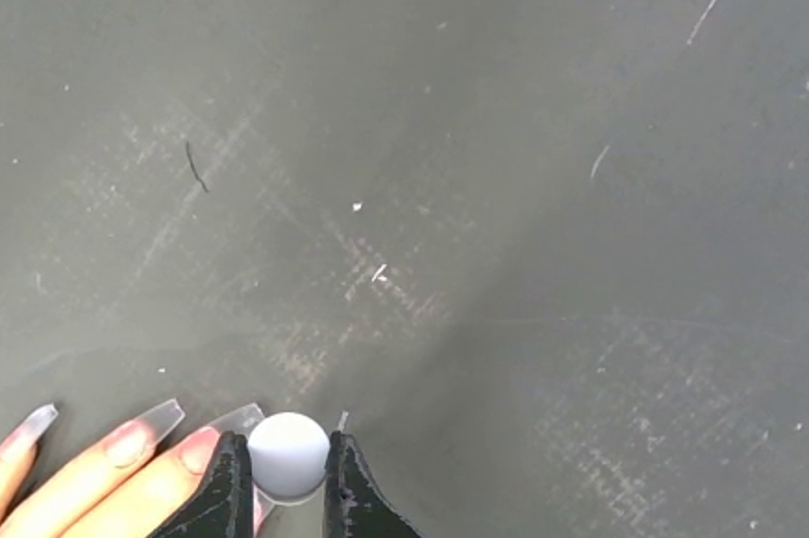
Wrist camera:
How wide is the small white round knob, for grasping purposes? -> 14 mm
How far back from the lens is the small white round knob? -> 130 mm
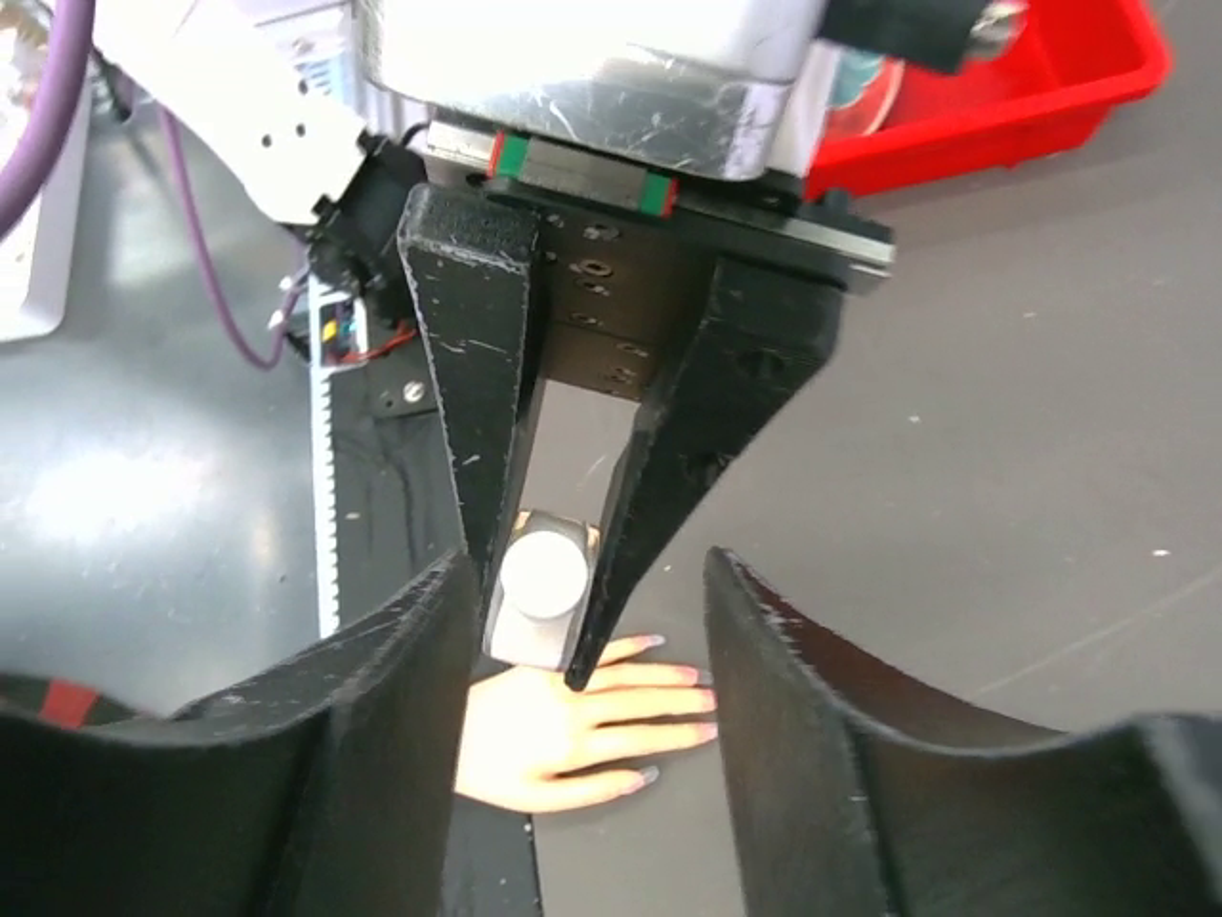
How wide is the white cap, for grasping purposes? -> 16 mm
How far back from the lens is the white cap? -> 136 mm
